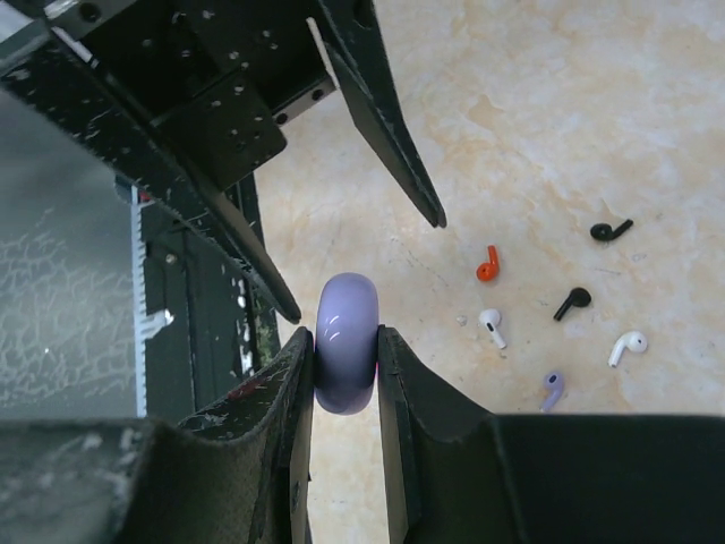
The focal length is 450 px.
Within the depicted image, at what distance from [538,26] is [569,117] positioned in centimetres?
10.9

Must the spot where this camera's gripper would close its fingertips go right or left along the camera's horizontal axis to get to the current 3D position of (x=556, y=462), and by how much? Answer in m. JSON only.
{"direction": "right", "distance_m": 0.018}

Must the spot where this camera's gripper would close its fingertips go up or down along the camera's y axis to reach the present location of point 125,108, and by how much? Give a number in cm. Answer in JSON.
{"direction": "up", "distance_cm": 7.3}

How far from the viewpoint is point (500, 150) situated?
1.329ft

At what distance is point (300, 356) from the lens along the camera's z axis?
4.53 inches

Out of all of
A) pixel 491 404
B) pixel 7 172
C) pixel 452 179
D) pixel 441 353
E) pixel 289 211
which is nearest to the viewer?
pixel 491 404

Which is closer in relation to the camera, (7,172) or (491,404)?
(491,404)

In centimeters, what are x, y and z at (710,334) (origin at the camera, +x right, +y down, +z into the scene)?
(25.2, 4.3, 31.7)

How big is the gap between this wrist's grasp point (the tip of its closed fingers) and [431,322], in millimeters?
238

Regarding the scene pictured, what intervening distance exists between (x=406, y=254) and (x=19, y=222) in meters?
0.494

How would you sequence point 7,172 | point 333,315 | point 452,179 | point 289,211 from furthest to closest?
point 7,172, point 289,211, point 452,179, point 333,315

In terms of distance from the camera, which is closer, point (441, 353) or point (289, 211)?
point (441, 353)

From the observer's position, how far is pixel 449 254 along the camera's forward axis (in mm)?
390

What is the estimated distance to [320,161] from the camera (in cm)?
45.9

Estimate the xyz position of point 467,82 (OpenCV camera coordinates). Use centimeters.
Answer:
(10.4, -19.1, 43.6)

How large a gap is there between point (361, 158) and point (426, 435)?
408mm

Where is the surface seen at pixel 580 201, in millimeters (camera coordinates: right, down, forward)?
(184, -63, 371)

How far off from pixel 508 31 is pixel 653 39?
12.8cm

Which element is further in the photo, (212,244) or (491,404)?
(491,404)

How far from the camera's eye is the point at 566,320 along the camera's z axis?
1.140 feet

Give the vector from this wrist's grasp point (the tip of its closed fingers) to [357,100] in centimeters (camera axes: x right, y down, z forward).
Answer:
(0.2, -8.6, 1.8)

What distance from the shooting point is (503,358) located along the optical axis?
353mm

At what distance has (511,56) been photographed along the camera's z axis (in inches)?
16.94

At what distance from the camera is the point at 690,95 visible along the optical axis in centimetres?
37.0

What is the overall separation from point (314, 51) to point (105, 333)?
40.9 centimetres

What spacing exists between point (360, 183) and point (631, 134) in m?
0.241

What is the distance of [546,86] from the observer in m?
0.410
